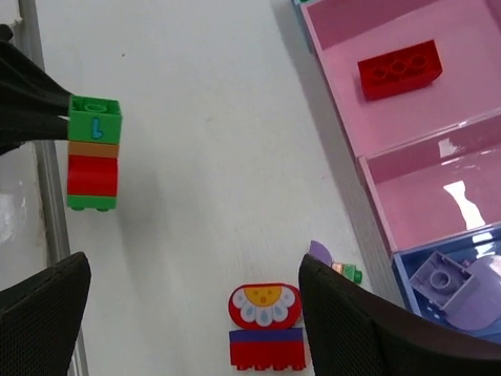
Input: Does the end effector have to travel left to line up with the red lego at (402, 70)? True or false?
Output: False
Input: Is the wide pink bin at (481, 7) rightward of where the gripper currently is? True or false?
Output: True
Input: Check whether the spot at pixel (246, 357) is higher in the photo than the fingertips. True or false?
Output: False
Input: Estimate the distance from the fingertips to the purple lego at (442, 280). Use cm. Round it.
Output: ~23 cm
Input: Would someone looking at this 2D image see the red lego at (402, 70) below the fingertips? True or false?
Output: False
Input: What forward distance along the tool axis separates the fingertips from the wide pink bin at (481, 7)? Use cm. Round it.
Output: ~30 cm
